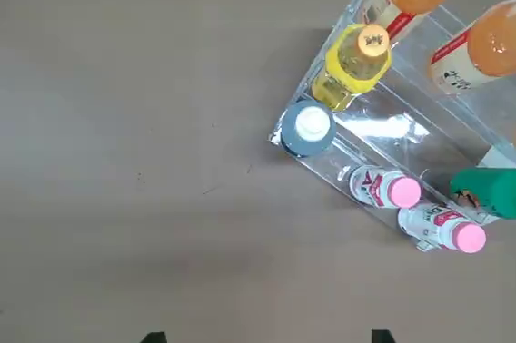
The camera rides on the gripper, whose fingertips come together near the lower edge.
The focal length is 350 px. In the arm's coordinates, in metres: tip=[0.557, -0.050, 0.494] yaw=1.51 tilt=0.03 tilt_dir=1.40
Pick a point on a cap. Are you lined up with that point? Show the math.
Cap: at (469, 236)
Spot straight below the gripper: (279, 208)
Error right in the picture ~ 0.248 m
Error up in the picture ~ -0.017 m
Picture right, in the arm's axes = (cos(yaw), sin(yaw)) = (cos(1.51), sin(1.51)) = (0.061, 0.998)
Picture up, in the arm's axes = (-sin(yaw), cos(yaw)) = (-0.998, 0.061)
Move = error right * picture right + error up * picture up = 0.248 * (0.061, 0.998) + (-0.017) * (-0.998, 0.061) = (0.032, 0.246) m
New position = tip + move = (0.557, -0.050) + (0.032, 0.246) = (0.589, 0.196) m
Length of the move = sqrt(0.032**2 + 0.246**2) = 0.248 m
Lined up (within 0.02 m)? 0.248 >= 0.02, so no
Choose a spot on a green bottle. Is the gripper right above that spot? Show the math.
Green bottle: at (505, 192)
Spot straight below the gripper: (279, 208)
Error right in the picture ~ 0.277 m
Error up in the picture ~ 0.042 m
Picture right, in the arm's axes = (cos(yaw), sin(yaw)) = (cos(1.51), sin(1.51)) = (0.061, 0.998)
Picture up, in the arm's axes = (-sin(yaw), cos(yaw)) = (-0.998, 0.061)
Move = error right * picture right + error up * picture up = 0.277 * (0.061, 0.998) + 0.042 * (-0.998, 0.061) = (-0.025, 0.279) m
New position = tip + move = (0.557, -0.050) + (-0.025, 0.279) = (0.532, 0.229) m
Length of the move = sqrt((-0.025)**2 + 0.279**2) = 0.280 m
Lined up (within 0.02 m)? 0.280 >= 0.02, so no
